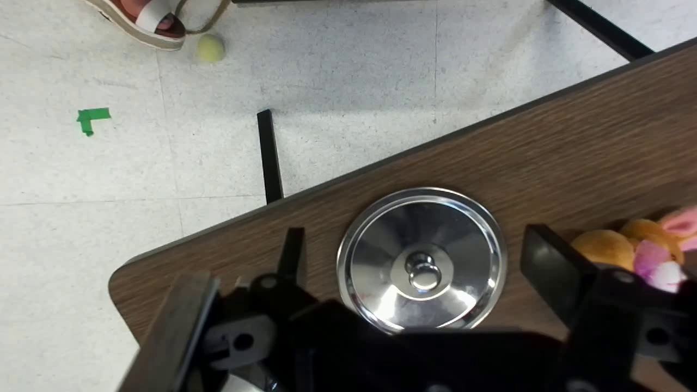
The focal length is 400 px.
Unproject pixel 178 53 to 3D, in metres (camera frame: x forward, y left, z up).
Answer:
(0.875, 0.370, 0.314)

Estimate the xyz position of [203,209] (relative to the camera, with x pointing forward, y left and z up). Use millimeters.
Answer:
(970, 350, -33)

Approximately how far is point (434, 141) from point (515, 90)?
2.491 feet

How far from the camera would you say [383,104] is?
899 millimetres

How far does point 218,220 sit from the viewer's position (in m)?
0.978

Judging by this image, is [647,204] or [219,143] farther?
[219,143]

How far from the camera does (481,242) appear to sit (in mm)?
230

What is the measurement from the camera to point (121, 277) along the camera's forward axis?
0.782 ft

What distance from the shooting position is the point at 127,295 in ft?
0.792

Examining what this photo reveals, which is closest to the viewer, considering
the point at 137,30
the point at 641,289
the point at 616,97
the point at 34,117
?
the point at 641,289

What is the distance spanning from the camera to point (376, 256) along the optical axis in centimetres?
23.3

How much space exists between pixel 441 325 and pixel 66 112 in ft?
3.291

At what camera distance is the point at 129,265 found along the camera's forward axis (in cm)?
23.7

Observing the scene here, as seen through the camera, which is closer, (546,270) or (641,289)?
(641,289)

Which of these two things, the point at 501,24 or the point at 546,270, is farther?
the point at 501,24

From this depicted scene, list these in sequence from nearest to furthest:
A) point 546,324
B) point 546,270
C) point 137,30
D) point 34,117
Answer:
point 546,270 → point 546,324 → point 137,30 → point 34,117

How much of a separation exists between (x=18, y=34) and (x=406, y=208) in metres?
1.048

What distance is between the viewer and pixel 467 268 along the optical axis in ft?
0.767

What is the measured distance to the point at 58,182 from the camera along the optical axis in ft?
3.128

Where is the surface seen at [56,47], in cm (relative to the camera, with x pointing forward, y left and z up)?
(87.4, 63.6, 32.5)

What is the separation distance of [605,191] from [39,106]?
3.626ft

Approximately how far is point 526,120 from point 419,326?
0.135 metres

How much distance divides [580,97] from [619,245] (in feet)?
0.264
